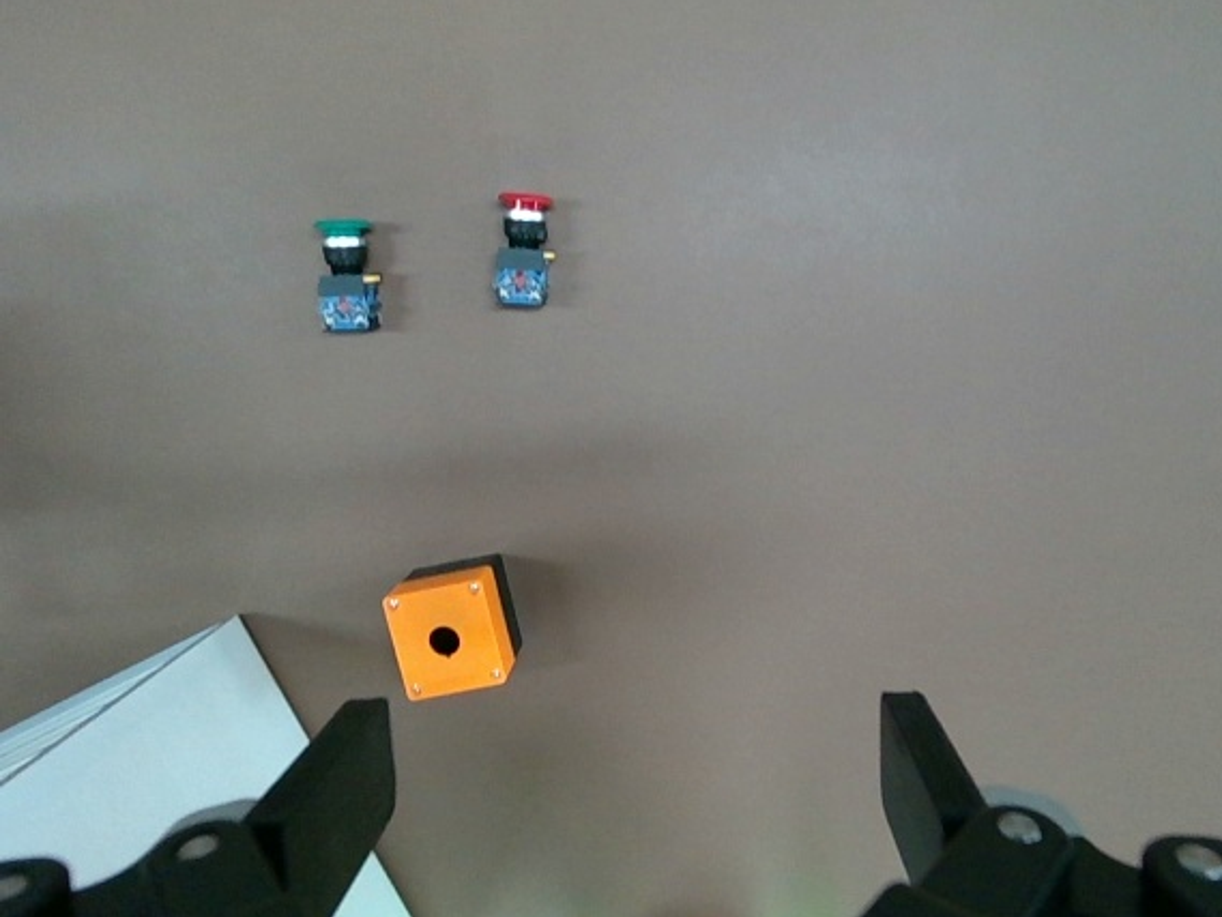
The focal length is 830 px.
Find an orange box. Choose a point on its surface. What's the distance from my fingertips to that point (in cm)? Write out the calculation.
Where the fingertips would meet: at (637, 709), depth ≈ 16.4 cm
Orange box: at (452, 613), depth ≈ 57.5 cm
Forward = object depth - fingertip depth = 57.5 - 16.4 = 41.1 cm
Right of the fingertips ≈ -15.6 cm
Down from the fingertips ≈ 8.3 cm
Straight-line distance = √(forward² + right² + down²) = √(41.1² + (-15.6)² + 8.3²) = 44.7 cm
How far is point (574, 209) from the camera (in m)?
0.60
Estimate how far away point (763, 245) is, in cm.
60.4
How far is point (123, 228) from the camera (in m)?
0.60
